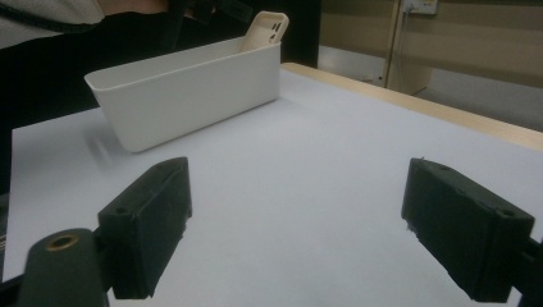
> Looking at a transparency of this image from the side where it reads correctly, is the long white bin seen at [164, 95] to the left or right?
Left.
> If the image were cropped to keep only x < width / 2, would the part of the long white bin seen at [164, 95] be cut out?
No.
